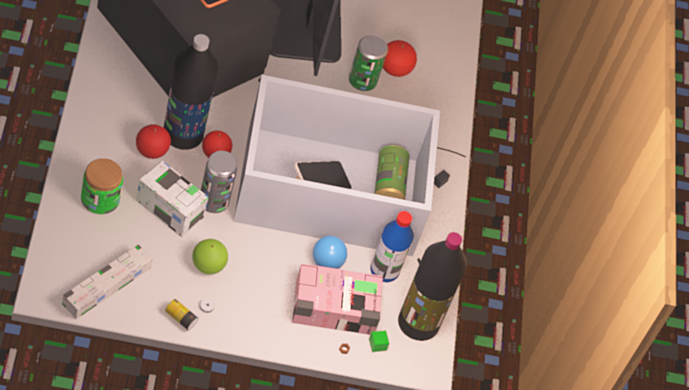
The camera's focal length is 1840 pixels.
The image puts the bottle at pixel column 393, row 248 at a depth of 12.1 feet.
The distance between the camera and the block at pixel column 441, row 179 comes out to 12.9 feet.
The z-distance from the camera to the box at pixel column 106, row 281 is 11.9 feet.
Relative to the camera, the spot at column 266, row 330 sits at a depth of 12.0 feet.
From where the picture was taken, the spot at column 71, row 336 is about 14.0 feet away.
From the lens, the spot at column 348, row 145 is about 13.0 feet away.
The distance between the camera and the spot at column 348, row 188 comes out to 12.7 feet.
